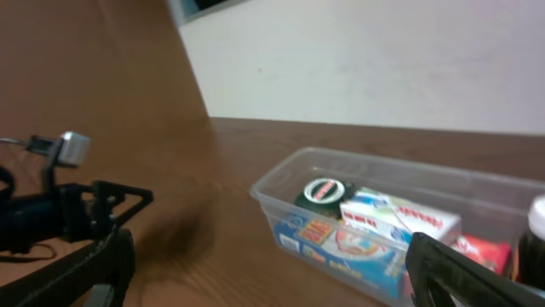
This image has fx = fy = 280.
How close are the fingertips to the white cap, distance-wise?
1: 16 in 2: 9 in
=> 2
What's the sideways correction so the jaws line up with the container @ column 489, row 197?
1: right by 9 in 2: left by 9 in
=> 1
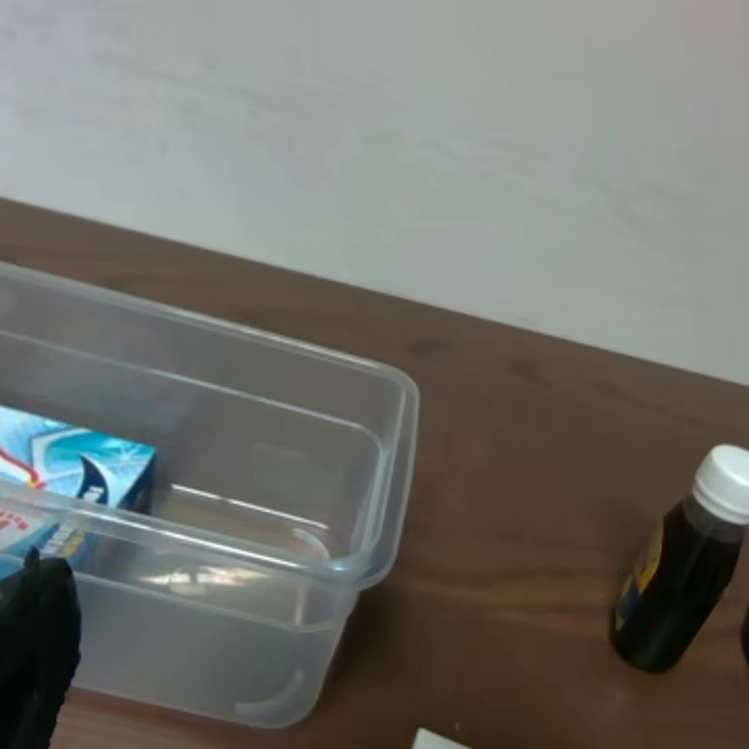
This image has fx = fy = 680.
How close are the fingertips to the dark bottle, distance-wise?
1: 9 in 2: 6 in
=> 1
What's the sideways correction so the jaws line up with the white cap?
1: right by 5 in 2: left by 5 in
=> 1
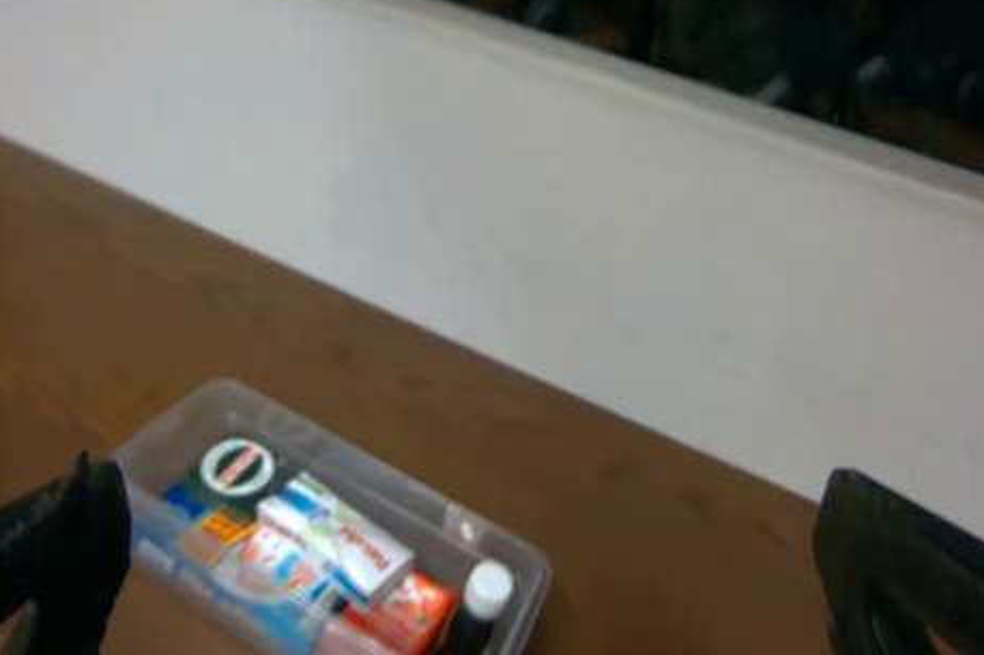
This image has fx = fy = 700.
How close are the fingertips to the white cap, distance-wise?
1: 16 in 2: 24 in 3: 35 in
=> 1
